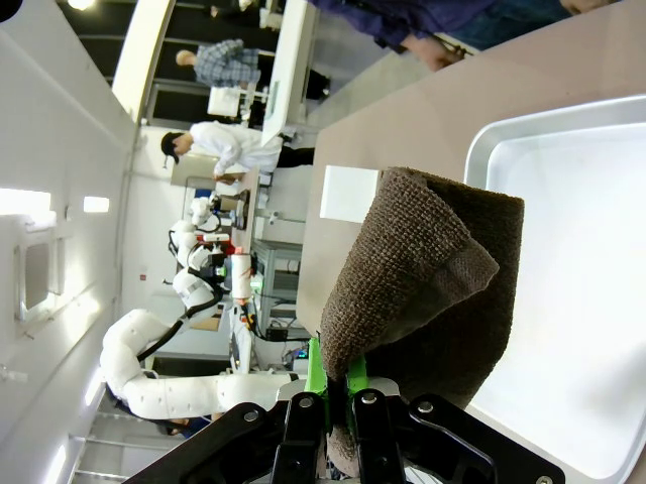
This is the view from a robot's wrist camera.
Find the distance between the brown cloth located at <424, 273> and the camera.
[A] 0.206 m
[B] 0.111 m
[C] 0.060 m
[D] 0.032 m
B
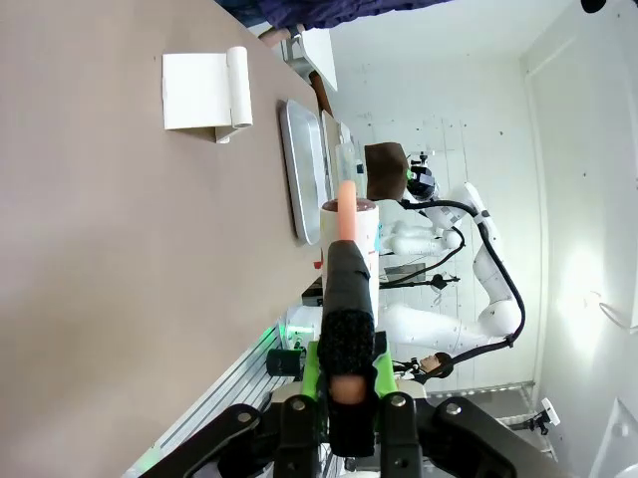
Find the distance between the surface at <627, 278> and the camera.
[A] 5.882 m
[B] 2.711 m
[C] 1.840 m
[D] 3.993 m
C
